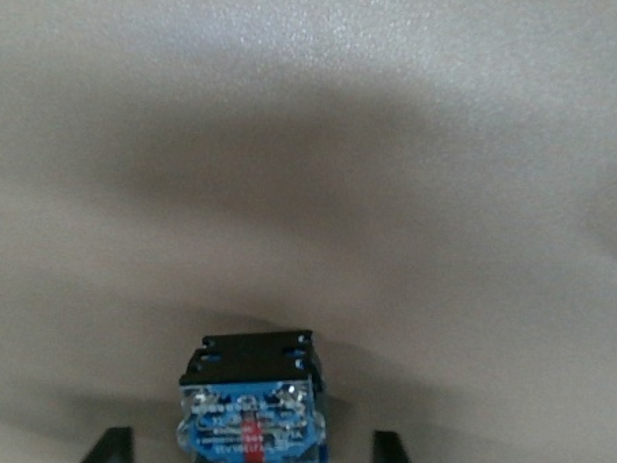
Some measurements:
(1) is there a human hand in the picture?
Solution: no, there isn't
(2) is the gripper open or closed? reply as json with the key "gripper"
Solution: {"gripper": "open"}
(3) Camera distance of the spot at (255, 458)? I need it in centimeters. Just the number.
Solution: 12.8
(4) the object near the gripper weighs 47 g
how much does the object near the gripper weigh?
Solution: it weighs 47 g.
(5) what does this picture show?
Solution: a small see-through blue part with a black top and a red strip sits on a plain greyish-beige surface, with two dark gripper fingertips at the bottom edge.
